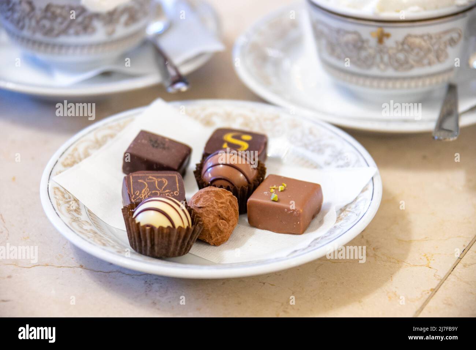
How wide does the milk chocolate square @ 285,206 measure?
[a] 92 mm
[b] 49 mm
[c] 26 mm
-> [c]
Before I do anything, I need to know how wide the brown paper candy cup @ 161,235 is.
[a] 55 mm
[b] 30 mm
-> [b]
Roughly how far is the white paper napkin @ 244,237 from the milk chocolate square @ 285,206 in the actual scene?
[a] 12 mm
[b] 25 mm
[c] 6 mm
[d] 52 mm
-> [b]
